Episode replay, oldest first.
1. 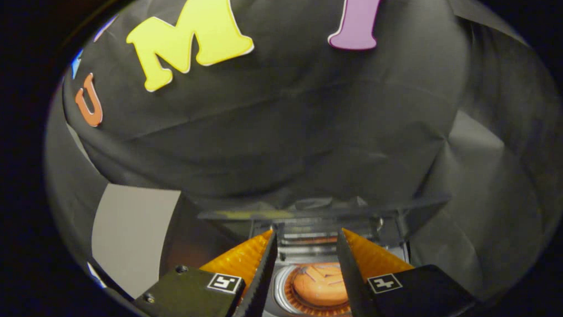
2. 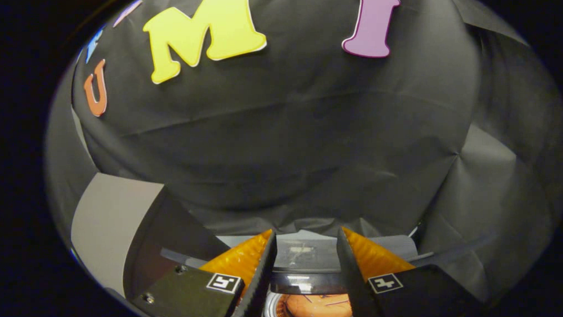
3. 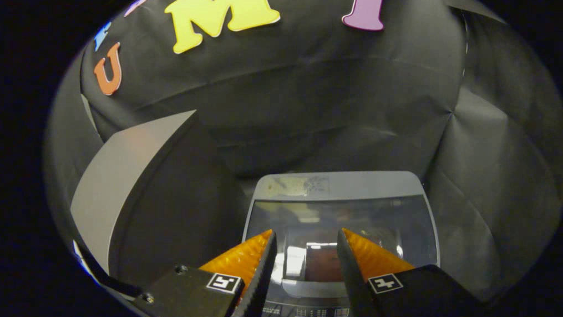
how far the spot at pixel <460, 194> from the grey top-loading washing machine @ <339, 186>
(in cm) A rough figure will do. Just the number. 53
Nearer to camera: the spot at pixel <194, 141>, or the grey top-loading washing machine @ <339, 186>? spot at pixel <194, 141>
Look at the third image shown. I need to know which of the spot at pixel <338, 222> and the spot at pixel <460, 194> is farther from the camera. spot at pixel <460, 194>
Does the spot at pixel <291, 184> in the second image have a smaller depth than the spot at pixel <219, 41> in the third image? nope
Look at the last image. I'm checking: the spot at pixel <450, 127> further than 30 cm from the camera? yep
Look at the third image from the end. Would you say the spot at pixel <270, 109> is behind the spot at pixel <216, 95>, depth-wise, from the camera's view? yep
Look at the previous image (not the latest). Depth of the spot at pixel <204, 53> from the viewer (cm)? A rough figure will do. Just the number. 32
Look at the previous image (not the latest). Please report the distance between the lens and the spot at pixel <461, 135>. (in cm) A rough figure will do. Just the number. 34
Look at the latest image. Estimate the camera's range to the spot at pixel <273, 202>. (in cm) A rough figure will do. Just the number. 32
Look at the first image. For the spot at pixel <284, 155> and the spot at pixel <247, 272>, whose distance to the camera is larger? spot at pixel <284, 155>
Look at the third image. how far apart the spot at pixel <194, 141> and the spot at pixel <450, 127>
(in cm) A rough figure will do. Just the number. 76
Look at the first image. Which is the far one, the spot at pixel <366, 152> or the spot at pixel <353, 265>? spot at pixel <366, 152>
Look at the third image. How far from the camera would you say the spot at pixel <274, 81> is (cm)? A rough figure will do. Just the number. 53
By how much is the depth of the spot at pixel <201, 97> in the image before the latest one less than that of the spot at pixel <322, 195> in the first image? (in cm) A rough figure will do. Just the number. 60
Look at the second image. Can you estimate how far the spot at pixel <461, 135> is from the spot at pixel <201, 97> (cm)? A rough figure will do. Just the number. 80
